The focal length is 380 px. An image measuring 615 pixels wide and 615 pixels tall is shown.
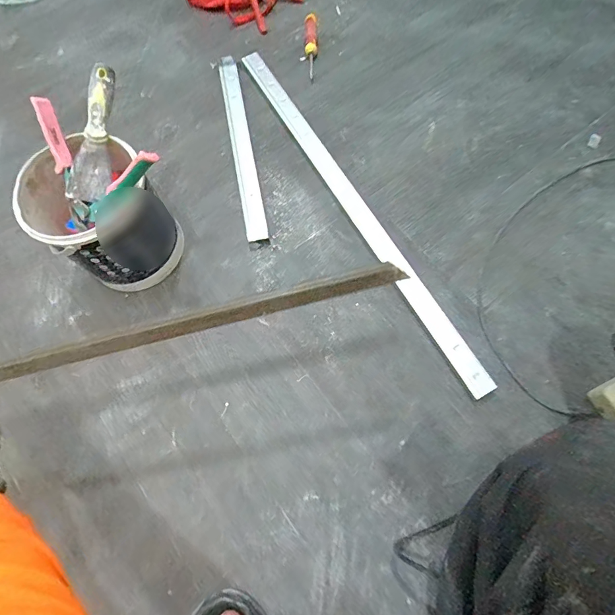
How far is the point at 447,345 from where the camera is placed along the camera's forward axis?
2.050ft

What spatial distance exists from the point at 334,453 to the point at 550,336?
0.411m

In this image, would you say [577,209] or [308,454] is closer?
[308,454]

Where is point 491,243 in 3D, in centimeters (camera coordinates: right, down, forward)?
(33.8, -11.7, 70.4)

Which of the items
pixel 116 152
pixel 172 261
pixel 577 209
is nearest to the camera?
pixel 116 152

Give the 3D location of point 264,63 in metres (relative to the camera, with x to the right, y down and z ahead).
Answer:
(-0.095, -0.536, 0.840)

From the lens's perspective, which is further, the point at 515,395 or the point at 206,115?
the point at 206,115

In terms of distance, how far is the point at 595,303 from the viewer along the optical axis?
655 mm

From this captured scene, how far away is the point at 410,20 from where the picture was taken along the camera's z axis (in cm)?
89.0

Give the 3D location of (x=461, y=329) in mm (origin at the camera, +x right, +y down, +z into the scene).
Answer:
(256, 37, 636)

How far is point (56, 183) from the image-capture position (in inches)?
23.77

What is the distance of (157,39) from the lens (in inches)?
35.69

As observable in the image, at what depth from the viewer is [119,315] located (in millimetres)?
672

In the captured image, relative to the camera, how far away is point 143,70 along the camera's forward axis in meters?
0.871

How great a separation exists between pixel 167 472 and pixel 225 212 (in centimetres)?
46.3

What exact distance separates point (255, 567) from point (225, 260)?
1.594 feet

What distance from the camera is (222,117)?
0.802 m

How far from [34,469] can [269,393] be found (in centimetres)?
37.8

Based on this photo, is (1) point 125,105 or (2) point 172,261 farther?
(1) point 125,105

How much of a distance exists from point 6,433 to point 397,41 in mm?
1131

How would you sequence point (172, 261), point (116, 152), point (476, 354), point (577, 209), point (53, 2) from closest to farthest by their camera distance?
1. point (116, 152)
2. point (476, 354)
3. point (172, 261)
4. point (577, 209)
5. point (53, 2)

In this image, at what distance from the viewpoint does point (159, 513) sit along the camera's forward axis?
57.1cm

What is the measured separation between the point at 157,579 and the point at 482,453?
19.99 inches
